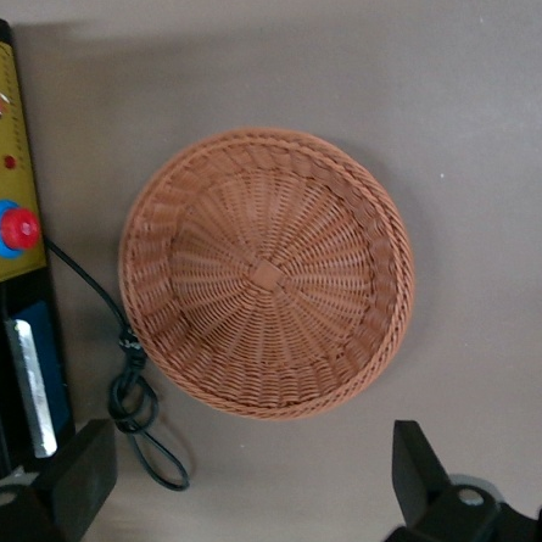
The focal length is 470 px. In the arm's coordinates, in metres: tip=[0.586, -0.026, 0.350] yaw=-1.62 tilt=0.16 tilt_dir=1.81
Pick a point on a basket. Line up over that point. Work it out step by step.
Basket: pixel (267, 271)
Where the gripper would land: (329, 259)
Offset right in the picture ≈ -0.065 m
Offset up in the picture ≈ -0.013 m
Picture right, in the arm's axes = (cos(yaw), sin(yaw)) = (cos(-1.62), sin(-1.62)) = (-0.049, -0.999)
Picture up, in the arm's axes = (-sin(yaw), cos(yaw)) = (0.999, -0.049)
Move = offset right · picture right + offset up · picture up = -0.065 · (-0.049, -0.999) + (-0.013) · (0.999, -0.049) = (-0.010, 0.066) m
Target = tip + move = (0.586, -0.026) + (-0.010, 0.066) = (0.576, 0.040) m
Length of the move = √((-0.010)² + 0.066²) = 0.067 m
Lined up already (within 0.02 m)? 0.067 ≥ 0.02, so no
